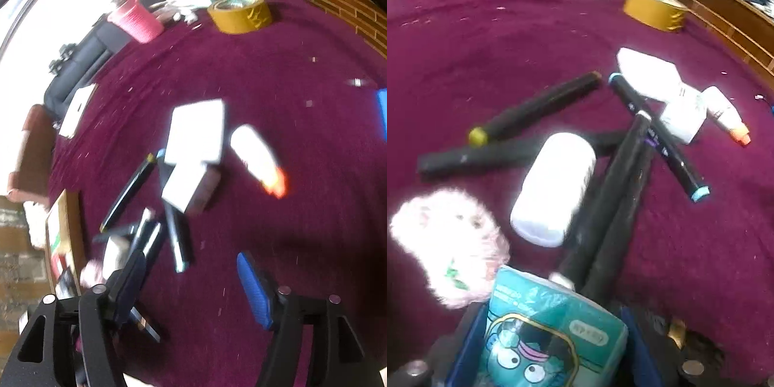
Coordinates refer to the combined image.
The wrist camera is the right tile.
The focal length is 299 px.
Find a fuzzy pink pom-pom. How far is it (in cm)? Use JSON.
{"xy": [454, 239], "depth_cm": 15.6}
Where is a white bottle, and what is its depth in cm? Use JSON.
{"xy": [556, 185], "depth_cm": 15.2}
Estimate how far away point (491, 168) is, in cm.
17.8
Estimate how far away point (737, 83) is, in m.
0.355
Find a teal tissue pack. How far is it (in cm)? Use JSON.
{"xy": [541, 370], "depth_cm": 9.4}
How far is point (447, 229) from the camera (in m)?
0.157
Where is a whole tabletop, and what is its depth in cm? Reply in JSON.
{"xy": [469, 49], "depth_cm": 25.5}
